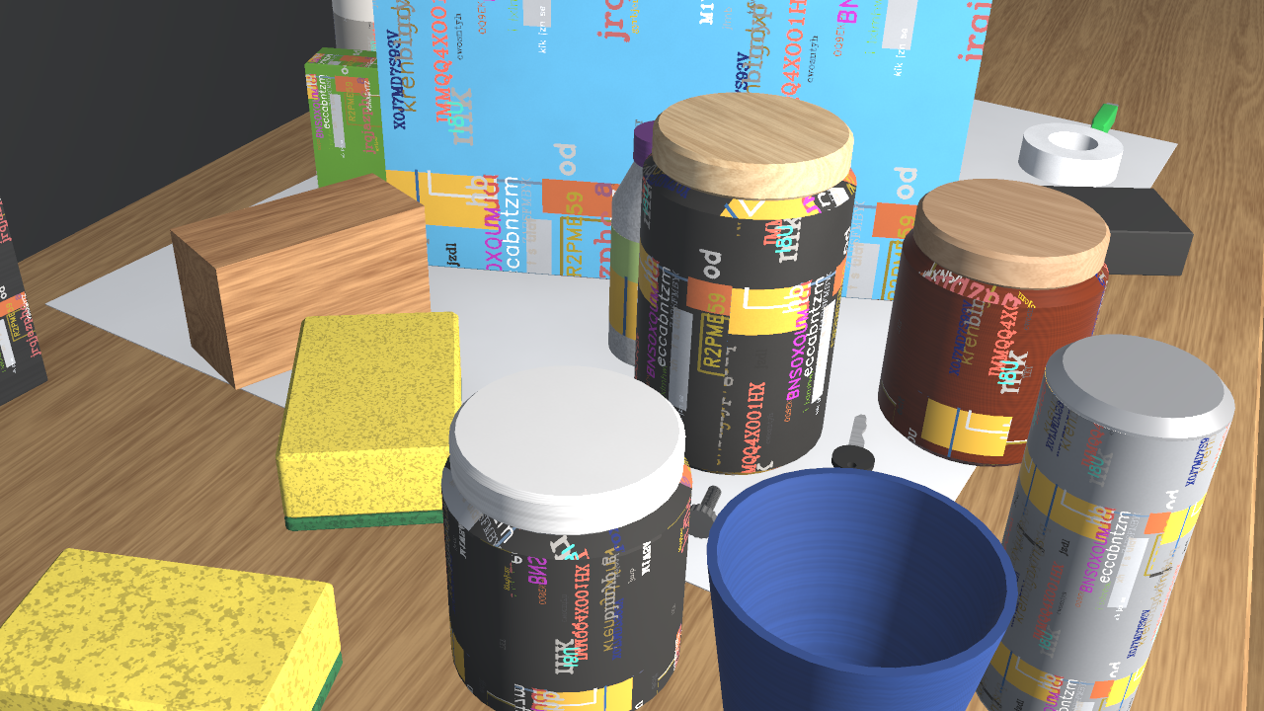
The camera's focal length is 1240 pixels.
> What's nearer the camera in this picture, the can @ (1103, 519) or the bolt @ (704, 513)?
The can
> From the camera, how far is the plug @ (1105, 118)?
87.6cm
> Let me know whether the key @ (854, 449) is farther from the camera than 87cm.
No
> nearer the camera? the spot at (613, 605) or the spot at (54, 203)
The spot at (613, 605)
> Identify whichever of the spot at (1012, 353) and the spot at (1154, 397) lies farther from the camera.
The spot at (1012, 353)
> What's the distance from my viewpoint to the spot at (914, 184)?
63.2cm
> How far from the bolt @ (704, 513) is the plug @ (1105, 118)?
54.2cm
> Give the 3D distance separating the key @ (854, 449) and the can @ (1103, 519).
19.1cm
